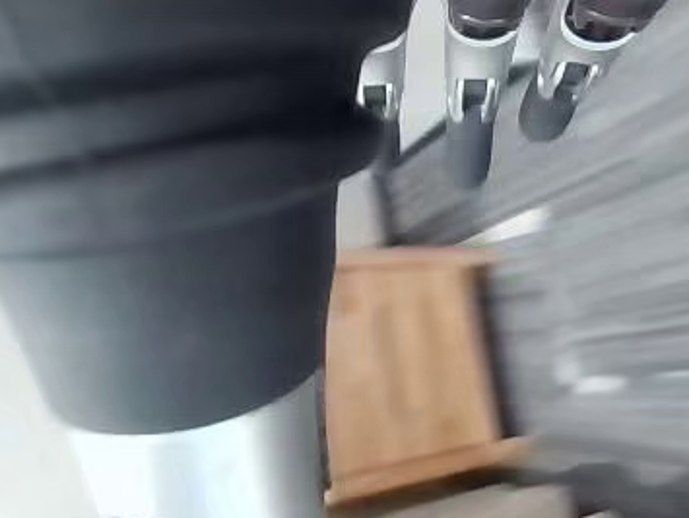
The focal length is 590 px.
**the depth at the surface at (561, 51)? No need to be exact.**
Approx. 138 millimeters.

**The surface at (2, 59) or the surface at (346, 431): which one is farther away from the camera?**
The surface at (346, 431).

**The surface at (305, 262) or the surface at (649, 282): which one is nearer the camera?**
The surface at (305, 262).

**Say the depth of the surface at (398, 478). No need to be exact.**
Approx. 863 millimeters.

